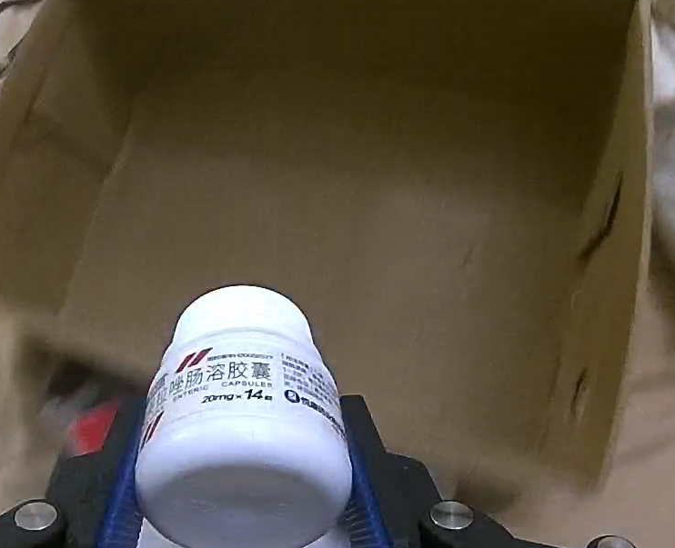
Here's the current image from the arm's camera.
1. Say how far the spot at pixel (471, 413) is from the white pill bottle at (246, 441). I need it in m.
0.181 meters
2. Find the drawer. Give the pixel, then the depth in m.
Can't see any drawer
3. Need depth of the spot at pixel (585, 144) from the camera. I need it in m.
0.273 meters
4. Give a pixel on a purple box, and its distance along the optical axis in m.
Not in this picture
